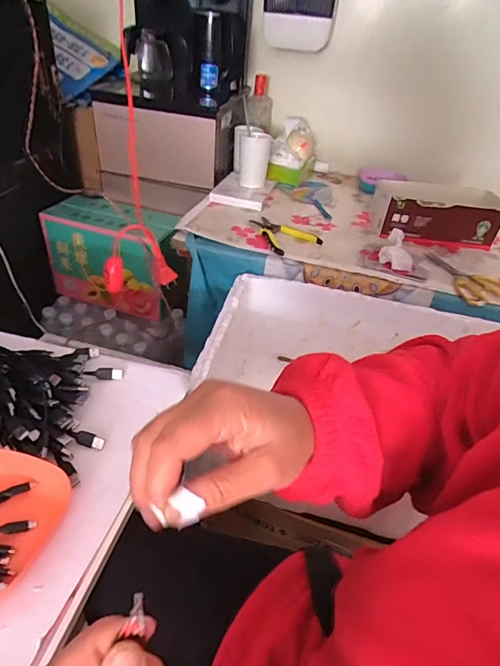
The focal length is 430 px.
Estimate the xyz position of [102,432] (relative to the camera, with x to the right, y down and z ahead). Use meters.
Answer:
(-0.172, 0.116, 0.504)

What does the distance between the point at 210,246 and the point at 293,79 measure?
62.9 cm

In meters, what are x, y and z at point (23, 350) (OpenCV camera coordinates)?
(-0.310, 0.024, 0.591)

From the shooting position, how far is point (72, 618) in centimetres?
36.1

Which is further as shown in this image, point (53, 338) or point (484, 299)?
point (53, 338)

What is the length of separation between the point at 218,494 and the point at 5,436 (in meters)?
0.349

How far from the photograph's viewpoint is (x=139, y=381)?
0.580 meters

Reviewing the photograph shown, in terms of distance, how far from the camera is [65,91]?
1.064 meters

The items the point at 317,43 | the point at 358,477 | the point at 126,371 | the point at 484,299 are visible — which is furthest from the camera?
the point at 317,43

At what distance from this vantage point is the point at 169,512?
0.228 m

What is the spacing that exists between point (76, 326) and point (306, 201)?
667mm

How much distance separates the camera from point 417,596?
23.0 cm

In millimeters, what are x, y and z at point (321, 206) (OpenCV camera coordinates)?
(176, -313, 1066)

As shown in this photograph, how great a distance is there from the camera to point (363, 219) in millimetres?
1028

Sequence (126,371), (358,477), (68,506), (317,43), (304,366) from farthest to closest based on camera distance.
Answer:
(317,43) → (126,371) → (68,506) → (304,366) → (358,477)

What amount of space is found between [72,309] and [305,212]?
64.8cm

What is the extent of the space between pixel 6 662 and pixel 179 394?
30.3 centimetres

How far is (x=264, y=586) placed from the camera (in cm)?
41.0

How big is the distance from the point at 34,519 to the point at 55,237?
2.709 feet

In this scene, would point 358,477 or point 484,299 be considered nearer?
point 358,477

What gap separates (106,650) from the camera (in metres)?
0.178

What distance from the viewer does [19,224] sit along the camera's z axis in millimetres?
1051
